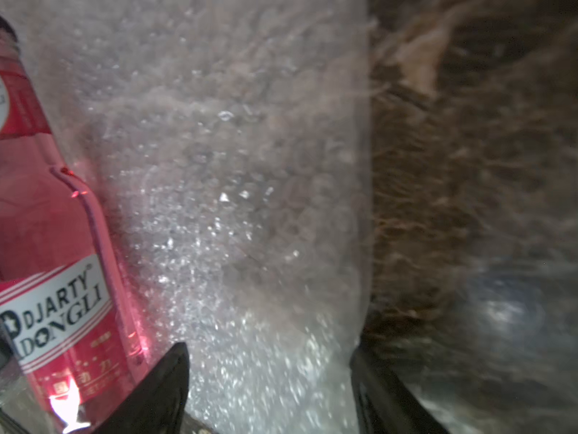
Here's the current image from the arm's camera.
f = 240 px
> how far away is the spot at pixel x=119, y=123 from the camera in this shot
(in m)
About 0.116 m.
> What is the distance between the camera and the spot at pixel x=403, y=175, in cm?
About 7.7 cm.
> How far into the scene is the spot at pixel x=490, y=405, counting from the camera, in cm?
About 8.6 cm.
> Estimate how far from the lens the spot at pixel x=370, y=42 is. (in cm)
About 7.1 cm.
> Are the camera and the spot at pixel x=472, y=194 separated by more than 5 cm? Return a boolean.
True
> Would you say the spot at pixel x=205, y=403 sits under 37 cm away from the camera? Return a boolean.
True
